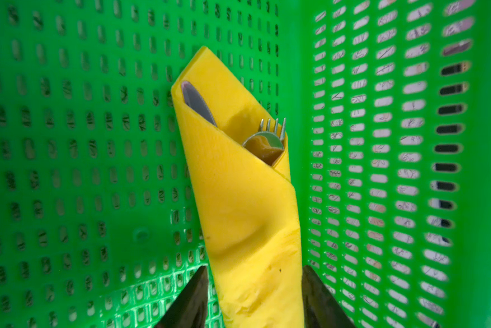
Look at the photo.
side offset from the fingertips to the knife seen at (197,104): Left: 2.8 cm.
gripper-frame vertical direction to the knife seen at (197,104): Up.
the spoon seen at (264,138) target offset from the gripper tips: Right: 0.6 cm; up: 5.4 cm; forward: 4.2 cm.
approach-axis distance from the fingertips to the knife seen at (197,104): 3.6 cm.
